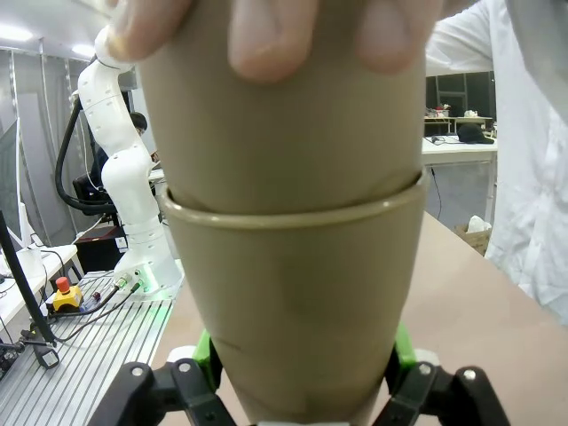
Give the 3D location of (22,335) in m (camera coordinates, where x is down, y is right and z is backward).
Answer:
(0.249, -0.583, -0.502)

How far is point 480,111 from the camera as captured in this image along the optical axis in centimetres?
580.6

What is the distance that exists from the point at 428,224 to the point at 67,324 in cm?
100.2

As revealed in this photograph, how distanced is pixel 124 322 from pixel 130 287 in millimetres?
109

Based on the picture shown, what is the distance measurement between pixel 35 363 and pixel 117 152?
0.574 m

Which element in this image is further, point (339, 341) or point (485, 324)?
point (485, 324)

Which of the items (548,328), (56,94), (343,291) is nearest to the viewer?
(343,291)

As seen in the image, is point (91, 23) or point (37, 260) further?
point (91, 23)

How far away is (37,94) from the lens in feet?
9.972

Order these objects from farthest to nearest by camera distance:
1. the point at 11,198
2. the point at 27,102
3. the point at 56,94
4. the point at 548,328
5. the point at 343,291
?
the point at 56,94 > the point at 27,102 > the point at 11,198 > the point at 548,328 > the point at 343,291

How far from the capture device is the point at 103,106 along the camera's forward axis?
2.121 ft

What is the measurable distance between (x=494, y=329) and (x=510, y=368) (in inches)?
3.12

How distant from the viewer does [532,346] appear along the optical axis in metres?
0.315

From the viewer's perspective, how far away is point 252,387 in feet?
0.331

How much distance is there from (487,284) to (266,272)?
21.09 inches

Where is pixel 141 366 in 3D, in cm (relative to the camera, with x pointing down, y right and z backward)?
(4.7, -4.7, -9.0)

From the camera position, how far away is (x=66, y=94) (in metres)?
3.761

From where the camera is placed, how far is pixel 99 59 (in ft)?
2.010

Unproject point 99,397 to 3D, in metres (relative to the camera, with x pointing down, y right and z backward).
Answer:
(0.344, -0.367, -0.490)

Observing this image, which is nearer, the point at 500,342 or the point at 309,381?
the point at 309,381

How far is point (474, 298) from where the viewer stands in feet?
1.453

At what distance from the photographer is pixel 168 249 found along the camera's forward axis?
0.860 metres

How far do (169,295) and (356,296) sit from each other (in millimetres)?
830
